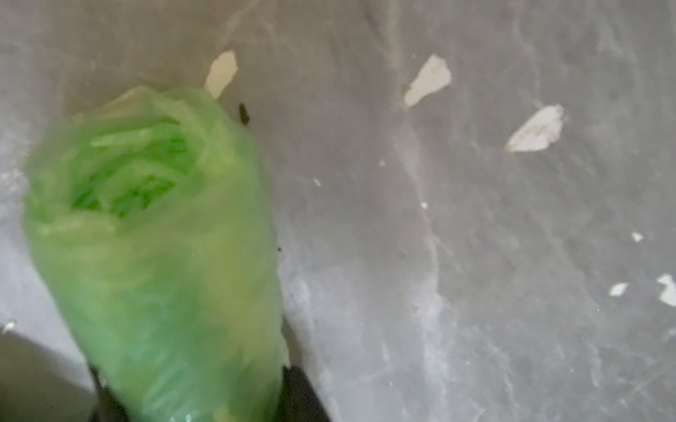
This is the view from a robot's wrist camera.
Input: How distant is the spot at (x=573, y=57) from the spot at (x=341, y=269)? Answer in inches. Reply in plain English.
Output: The spot at (x=341, y=269) and the spot at (x=573, y=57) sit about 2.6 inches from each other.
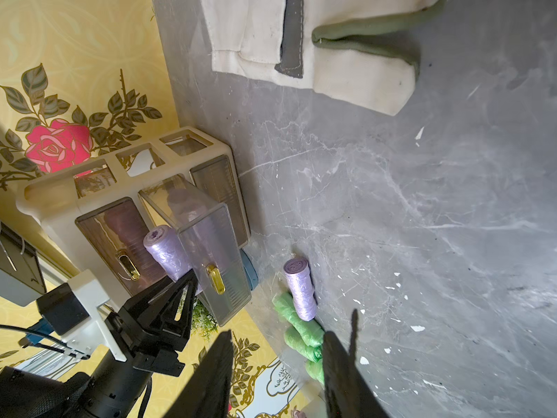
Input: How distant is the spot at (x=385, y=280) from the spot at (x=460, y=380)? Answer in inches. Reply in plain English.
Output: The spot at (x=460, y=380) and the spot at (x=385, y=280) sit about 4.2 inches from each other.
